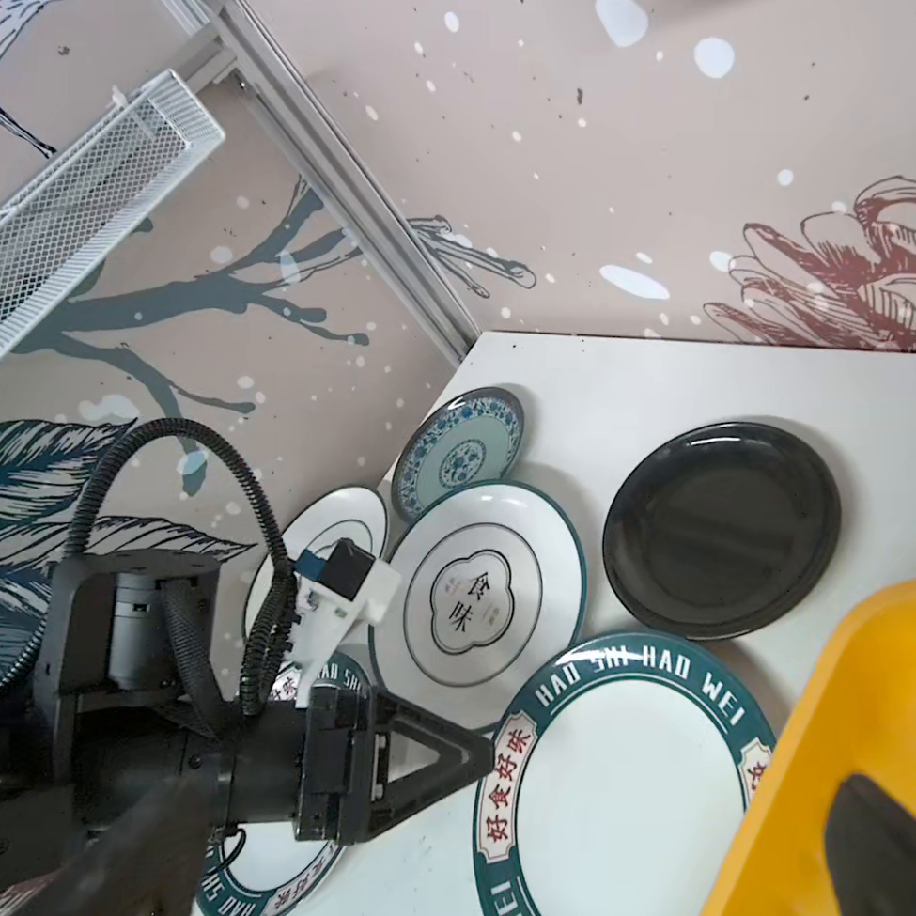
Moving the matching plate near [635, 742] away from the photo's centre by pulling: which side is the puller on, left or right?
Answer:
right
If this image were split down the middle into two tiles, which tile would hold the part of the matching plate near [635, 742], left or right?
Answer:
right
